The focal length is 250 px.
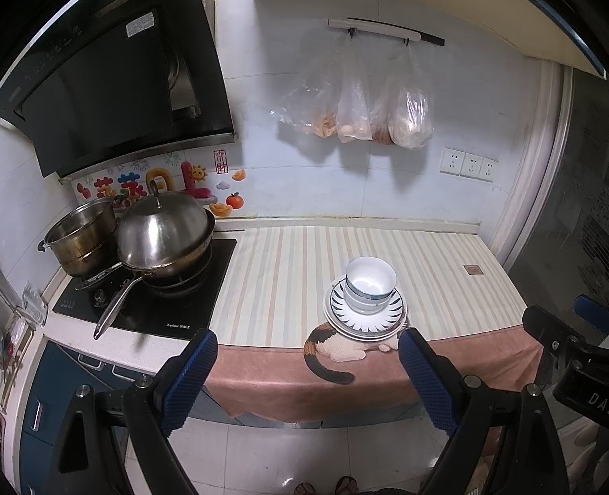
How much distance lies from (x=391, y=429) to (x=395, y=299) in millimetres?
840

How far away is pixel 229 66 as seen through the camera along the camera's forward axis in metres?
0.512

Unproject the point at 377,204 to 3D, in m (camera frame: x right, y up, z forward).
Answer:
(0.254, 0.151, 0.813)

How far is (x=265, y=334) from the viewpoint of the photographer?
523mm

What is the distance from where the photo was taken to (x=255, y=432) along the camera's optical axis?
884 millimetres

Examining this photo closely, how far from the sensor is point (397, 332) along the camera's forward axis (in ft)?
1.714

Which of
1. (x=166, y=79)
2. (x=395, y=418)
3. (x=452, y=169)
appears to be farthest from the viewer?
(x=395, y=418)

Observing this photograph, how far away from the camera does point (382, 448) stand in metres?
0.804

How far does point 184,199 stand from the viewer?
58.1 centimetres

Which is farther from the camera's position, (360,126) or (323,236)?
(323,236)

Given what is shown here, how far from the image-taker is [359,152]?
693 mm

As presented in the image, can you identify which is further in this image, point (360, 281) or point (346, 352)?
point (360, 281)

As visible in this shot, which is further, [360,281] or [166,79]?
[360,281]

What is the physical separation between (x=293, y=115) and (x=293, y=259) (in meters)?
0.414

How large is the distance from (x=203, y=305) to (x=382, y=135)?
67.0cm

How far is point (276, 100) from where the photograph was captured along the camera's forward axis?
591 millimetres

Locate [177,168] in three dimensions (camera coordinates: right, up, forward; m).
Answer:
(-0.429, 0.272, 0.710)

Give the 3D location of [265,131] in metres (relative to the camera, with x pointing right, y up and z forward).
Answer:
(-0.114, 0.344, 0.652)

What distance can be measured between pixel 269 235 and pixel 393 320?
493mm

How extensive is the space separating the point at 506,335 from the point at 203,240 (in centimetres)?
86.4

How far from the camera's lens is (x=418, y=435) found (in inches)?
32.61

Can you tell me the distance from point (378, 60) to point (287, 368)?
0.797m

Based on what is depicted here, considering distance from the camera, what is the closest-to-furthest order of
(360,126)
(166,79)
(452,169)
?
(166,79) → (360,126) → (452,169)
